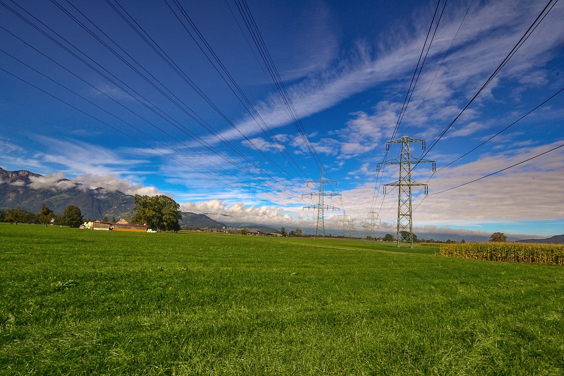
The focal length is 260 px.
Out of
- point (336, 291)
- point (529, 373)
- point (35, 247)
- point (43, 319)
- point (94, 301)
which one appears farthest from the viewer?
point (35, 247)

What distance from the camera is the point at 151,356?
4512mm

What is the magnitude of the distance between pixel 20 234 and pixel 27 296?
39193 millimetres

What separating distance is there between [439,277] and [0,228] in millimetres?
67811

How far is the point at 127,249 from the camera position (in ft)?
74.5

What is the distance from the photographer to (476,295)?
35.0 ft

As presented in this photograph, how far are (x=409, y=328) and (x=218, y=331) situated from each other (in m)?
4.42

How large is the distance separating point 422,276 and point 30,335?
700 inches

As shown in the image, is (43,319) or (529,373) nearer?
(529,373)

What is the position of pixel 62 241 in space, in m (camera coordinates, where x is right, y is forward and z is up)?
(-22.44, 26.84, -5.50)

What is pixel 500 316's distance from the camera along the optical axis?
7.54m

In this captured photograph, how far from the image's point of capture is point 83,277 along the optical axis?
10.1m

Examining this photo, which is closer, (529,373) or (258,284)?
(529,373)

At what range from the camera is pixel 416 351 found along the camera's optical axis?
4.91m

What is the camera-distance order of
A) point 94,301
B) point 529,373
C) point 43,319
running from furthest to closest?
point 94,301 → point 43,319 → point 529,373

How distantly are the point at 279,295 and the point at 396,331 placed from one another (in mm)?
4153

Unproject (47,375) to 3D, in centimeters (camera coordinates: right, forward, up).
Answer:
(-352, 395, -282)

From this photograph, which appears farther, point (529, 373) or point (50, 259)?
point (50, 259)

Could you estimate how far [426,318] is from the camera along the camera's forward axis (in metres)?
7.07

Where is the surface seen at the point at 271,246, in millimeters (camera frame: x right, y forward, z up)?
(-1886, 45562, -10145)

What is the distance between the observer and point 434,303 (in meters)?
8.98

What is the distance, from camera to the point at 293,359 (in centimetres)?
450

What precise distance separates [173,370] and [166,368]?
0.13 metres
